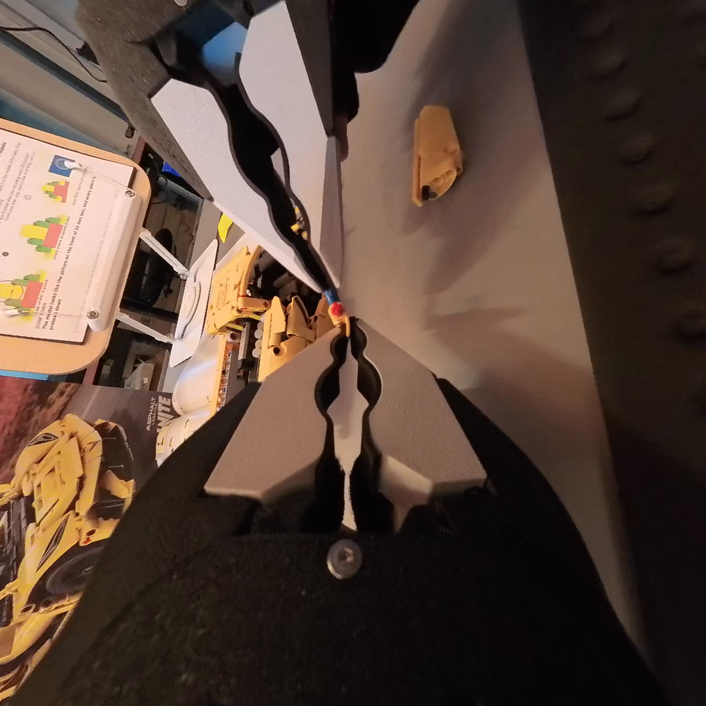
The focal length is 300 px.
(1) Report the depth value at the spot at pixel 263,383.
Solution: The distance between the lens and the spot at pixel 263,383 is 3.7 inches.
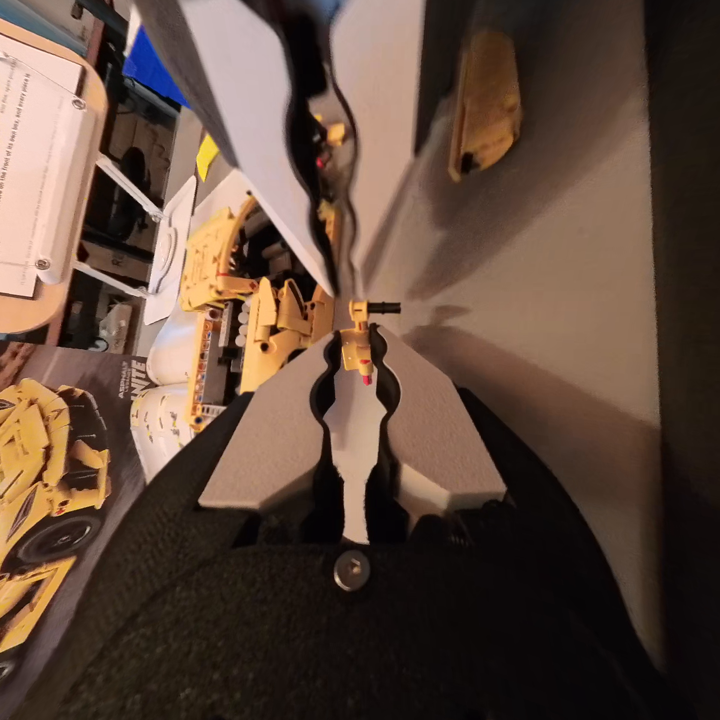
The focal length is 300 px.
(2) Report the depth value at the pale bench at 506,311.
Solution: The distance between the lens and the pale bench at 506,311 is 5.1 inches.
